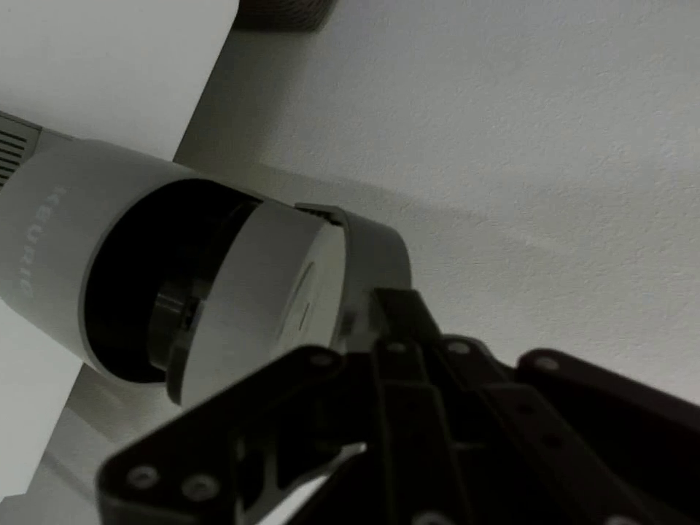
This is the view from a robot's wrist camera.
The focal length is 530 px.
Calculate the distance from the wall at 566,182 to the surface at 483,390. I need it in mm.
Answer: 576 mm
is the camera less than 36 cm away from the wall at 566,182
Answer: nope
